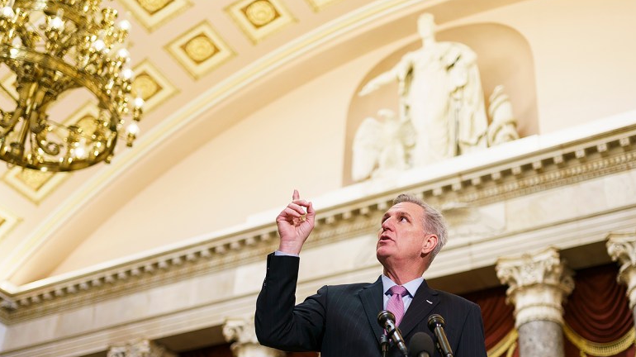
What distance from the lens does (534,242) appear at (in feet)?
29.6

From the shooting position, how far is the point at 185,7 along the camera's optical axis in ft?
39.1

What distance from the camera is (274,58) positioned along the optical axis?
12.4 m

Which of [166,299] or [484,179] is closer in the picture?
[484,179]

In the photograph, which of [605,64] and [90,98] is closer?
[605,64]

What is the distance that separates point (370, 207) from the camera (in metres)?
10.1

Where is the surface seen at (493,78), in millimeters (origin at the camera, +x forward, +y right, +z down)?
(10879, 1977, -1121)

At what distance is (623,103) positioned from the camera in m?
9.63

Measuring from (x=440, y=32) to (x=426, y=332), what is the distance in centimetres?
925

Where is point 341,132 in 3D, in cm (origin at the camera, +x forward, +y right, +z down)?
(1167, 28, -55)

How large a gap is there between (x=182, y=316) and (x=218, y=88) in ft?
10.6

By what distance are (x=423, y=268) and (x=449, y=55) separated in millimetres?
8069

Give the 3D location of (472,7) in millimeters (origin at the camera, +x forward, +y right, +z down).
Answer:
(11512, 1835, -2041)

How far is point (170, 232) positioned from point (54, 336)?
1.93 m

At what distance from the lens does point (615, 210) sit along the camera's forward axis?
8.75 meters

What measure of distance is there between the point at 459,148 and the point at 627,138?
1948mm

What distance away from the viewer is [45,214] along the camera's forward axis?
13.0 meters

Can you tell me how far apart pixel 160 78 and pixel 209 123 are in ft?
2.89

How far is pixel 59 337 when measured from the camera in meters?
11.9

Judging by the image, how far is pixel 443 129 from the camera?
10.4 m
